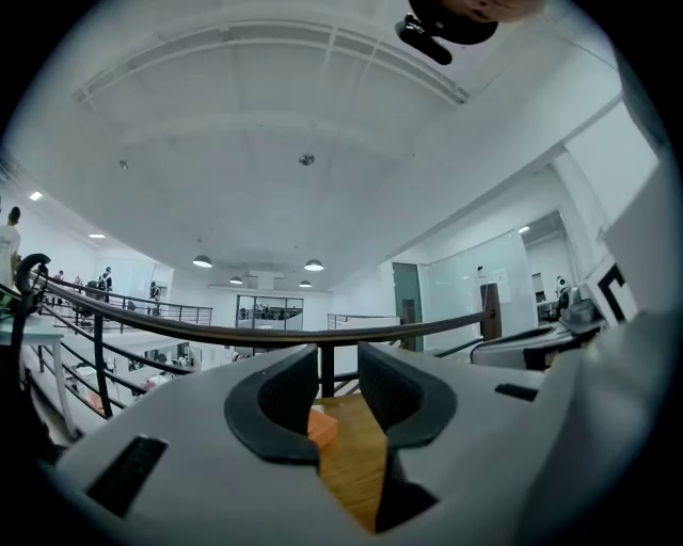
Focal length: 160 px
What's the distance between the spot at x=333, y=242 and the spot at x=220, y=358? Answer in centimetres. Around 623.4 centimetres.
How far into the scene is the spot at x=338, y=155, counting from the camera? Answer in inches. Around 85.0 inches.
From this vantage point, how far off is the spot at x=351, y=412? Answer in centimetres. Around 45.0 centimetres.
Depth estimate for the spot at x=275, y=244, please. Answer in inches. Around 182.3 inches.
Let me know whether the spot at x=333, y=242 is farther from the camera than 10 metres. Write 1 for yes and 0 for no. 0
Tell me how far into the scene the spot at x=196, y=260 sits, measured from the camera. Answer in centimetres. Around 299.6 centimetres.
